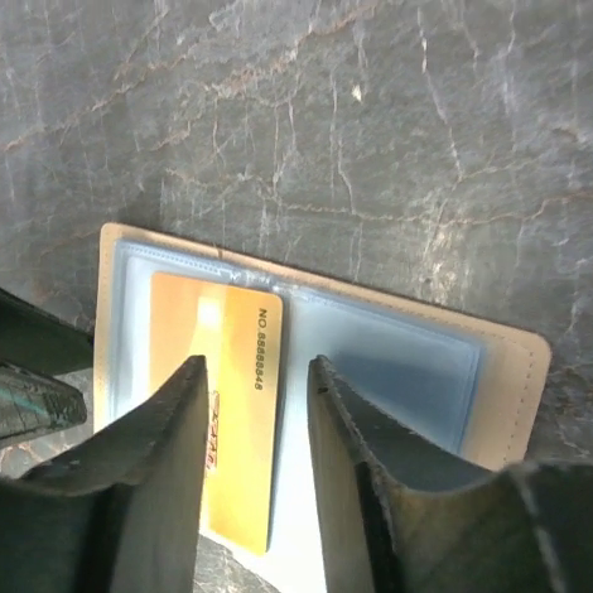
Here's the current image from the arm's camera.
**Question:** How far would my fingertips travel in a straight line to get to the gold VIP card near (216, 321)?
**Answer:** About 3.7 centimeters from the gold VIP card.

